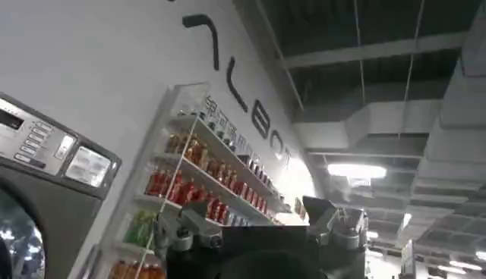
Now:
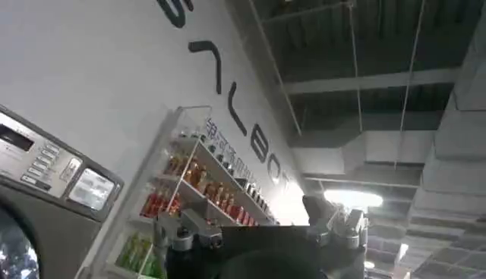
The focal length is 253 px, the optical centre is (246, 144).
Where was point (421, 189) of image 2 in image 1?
[425, 160]
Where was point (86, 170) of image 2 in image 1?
[80, 147]
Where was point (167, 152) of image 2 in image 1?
[167, 131]
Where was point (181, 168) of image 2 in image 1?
[182, 146]
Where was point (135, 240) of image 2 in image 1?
[141, 218]
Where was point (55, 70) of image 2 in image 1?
[45, 51]
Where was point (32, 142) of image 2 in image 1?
[21, 121]
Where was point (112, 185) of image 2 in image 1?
[108, 162]
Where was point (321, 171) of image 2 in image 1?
[324, 145]
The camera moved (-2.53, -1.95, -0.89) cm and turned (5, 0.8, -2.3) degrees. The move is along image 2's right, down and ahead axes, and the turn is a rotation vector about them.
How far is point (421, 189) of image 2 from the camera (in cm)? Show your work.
Match in image 1: (425, 160)
Lens distortion: small
Without the rotation = (425, 160) rotated by (-5, -0.8, 2.3) degrees = (420, 189)
Disparity in x = 420 − 421 = -1 px, too small to triangulate
Depth ≈ 503.9 cm
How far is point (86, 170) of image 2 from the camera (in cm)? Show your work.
Match in image 1: (80, 147)
Lens distortion: small
Without the rotation = (80, 147) rotated by (-5, -0.8, 2.3) degrees = (74, 162)
Disparity in x = 74 − 86 = -12 px
Pixels from centre = 74 − 246 = -172 px
Depth = (focal length × move right − pixels from centre × move ahead) / disparity = (253 × (-2.53) − (-172) × (-0.89)) / (-12) = (-640.09 − 153.08) / (-12) = -793.17 / (-12) = 66.1 cm
